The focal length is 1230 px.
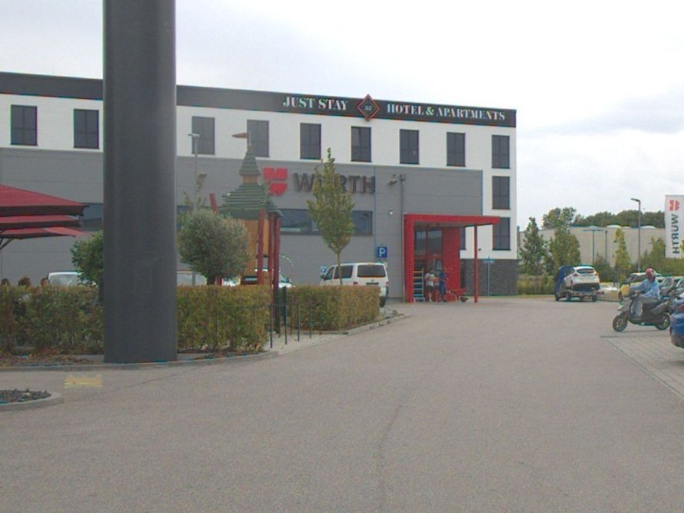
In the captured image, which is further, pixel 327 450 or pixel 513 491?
pixel 327 450

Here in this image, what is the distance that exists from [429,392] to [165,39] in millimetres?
8242

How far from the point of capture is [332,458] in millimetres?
10729

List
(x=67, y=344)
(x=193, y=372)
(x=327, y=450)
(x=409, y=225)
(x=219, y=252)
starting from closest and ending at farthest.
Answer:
(x=327, y=450)
(x=193, y=372)
(x=67, y=344)
(x=219, y=252)
(x=409, y=225)

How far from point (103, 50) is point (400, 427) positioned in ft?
35.1

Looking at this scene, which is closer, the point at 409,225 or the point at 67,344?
the point at 67,344

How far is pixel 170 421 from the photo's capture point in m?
13.5

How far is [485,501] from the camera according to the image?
8577mm

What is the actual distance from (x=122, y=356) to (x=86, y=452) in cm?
999

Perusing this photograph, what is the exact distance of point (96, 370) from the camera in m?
19.5

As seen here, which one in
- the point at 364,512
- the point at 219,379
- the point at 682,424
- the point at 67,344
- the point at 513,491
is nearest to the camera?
the point at 364,512

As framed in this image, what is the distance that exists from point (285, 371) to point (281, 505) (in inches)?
438

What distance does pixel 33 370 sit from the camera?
19322mm

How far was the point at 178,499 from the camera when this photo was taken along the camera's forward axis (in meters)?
8.77

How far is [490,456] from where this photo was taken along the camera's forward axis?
35.7 feet

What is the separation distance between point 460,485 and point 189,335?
47.1 feet

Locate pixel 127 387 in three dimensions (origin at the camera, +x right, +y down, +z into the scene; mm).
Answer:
(-2909, 1713, 17147)

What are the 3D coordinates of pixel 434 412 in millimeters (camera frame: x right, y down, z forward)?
(1074, 1736, 14272)

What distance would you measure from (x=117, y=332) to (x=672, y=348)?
11.7 metres

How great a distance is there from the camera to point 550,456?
35.3 ft

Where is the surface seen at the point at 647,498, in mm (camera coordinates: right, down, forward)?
(2166, 1648, 8573)

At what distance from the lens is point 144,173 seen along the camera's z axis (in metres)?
21.1

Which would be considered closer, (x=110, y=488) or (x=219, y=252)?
(x=110, y=488)
